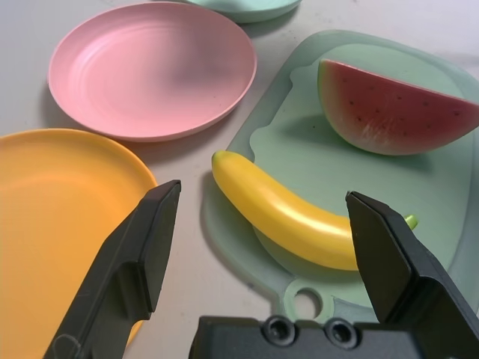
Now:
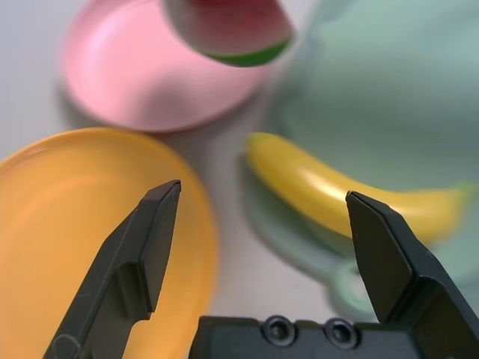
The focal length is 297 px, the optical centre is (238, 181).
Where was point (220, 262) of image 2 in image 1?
[171, 269]
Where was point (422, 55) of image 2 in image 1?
hidden
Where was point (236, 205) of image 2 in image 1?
[195, 218]
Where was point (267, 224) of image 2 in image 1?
[221, 237]
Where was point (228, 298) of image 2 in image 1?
[174, 304]
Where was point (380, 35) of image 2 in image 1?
hidden
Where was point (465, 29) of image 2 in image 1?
hidden
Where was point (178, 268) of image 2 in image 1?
hidden
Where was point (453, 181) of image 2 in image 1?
hidden
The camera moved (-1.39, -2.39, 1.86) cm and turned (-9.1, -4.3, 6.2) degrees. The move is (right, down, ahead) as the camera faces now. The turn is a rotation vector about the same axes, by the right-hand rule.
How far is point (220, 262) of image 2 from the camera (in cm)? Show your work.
In image 1: (171, 269)
Lens distortion: small
With the camera's turn undone = (171, 269) rotated by (9.1, 4.3, -6.2) degrees = (203, 224)
Disparity in y = 224 - 262 = -38 px
Pixels from centre = 224 - 181 = 43 px
Depth = (focal length * move down - pixels from centre * move ahead) / disparity = (297 * (-2.39) - 43 * 1.86) / (-38) = (-709.83 - 79.98) / (-38) = -789.81 / (-38) = 20.8 cm
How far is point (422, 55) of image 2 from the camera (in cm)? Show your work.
In image 1: hidden, so can't triangulate
Estimated depth ~ 25.0 cm
